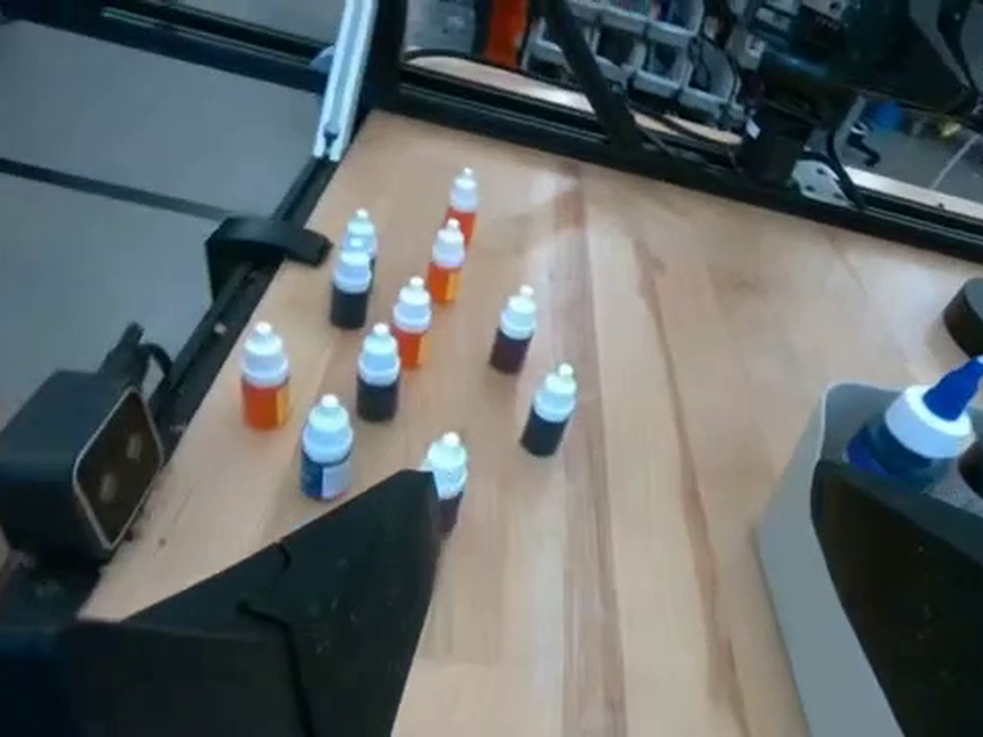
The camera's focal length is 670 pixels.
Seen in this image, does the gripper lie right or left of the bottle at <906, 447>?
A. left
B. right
A. left
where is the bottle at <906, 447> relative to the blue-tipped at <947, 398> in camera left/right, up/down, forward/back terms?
left by 11 millimetres; down by 19 millimetres; forward by 8 millimetres
